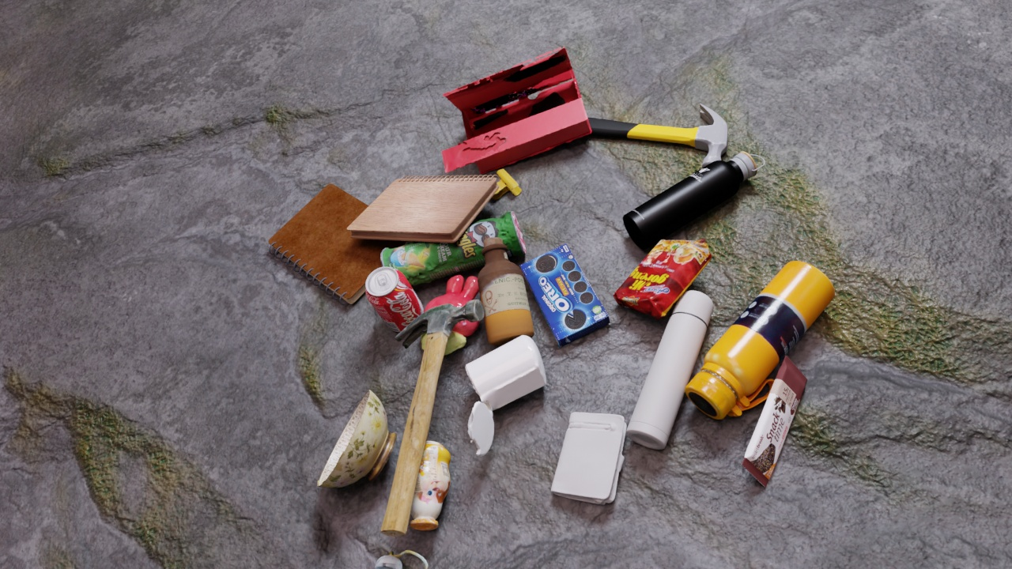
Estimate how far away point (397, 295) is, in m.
1.066
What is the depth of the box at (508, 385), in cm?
97.7
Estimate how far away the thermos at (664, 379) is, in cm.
96.7
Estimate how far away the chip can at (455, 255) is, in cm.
114.2
